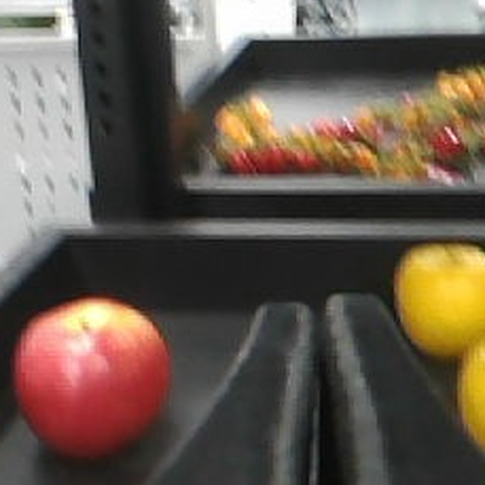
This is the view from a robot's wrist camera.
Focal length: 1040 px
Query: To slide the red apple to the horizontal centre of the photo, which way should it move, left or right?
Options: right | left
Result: right
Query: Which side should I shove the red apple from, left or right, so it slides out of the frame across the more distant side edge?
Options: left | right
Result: left
